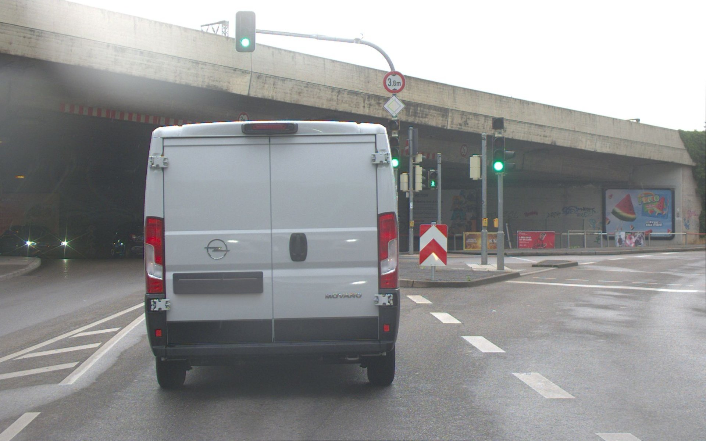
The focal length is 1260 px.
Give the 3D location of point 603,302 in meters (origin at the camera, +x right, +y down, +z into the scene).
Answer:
(3.89, 1.31, 19.33)

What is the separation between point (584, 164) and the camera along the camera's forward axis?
206 feet

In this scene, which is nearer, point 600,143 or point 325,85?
point 325,85

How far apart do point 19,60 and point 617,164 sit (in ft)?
126

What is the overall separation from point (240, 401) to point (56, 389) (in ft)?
5.81

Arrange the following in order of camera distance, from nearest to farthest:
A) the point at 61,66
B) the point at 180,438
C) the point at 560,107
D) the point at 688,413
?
1. the point at 180,438
2. the point at 688,413
3. the point at 61,66
4. the point at 560,107

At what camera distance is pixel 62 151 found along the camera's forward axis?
186ft

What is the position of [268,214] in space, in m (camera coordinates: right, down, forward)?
(-0.62, -0.02, 9.64)

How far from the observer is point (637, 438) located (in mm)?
8376

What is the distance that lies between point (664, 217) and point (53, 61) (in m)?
41.1

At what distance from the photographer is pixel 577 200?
2675 inches

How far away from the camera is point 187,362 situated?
377 inches

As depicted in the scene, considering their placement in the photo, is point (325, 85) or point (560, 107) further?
point (560, 107)

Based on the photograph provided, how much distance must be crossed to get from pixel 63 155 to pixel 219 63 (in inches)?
777

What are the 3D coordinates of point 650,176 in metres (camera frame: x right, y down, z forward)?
(16.14, -2.12, 67.83)

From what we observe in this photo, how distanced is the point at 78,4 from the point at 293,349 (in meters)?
27.1

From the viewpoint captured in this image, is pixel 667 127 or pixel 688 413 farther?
pixel 667 127

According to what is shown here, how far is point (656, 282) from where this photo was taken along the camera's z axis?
82.7ft

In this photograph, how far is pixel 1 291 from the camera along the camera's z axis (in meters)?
23.1

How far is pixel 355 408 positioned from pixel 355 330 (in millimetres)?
594

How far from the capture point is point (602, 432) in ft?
28.3

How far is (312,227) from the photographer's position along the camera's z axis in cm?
967

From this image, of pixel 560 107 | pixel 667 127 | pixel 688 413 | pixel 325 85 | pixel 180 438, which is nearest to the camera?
pixel 180 438
